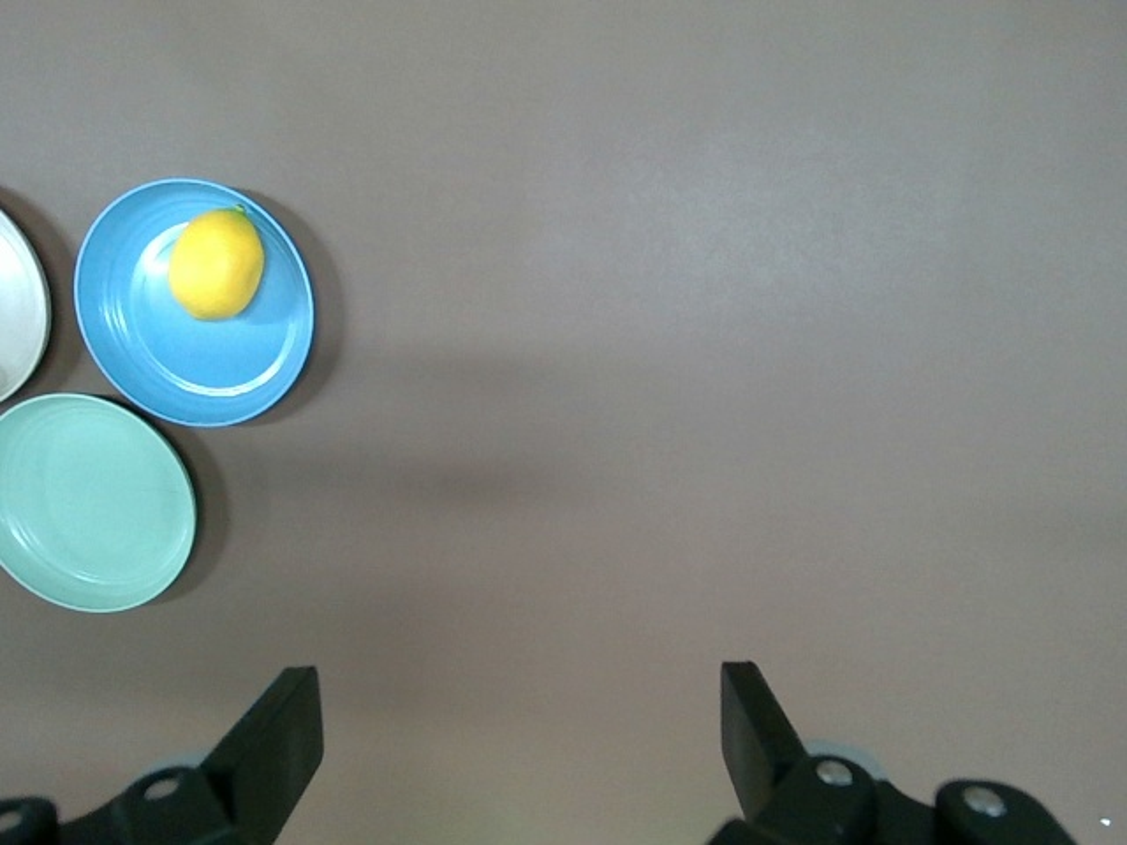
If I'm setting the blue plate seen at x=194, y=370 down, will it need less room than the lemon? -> no
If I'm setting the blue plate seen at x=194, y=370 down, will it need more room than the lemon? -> yes
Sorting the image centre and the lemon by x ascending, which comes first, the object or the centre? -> the object
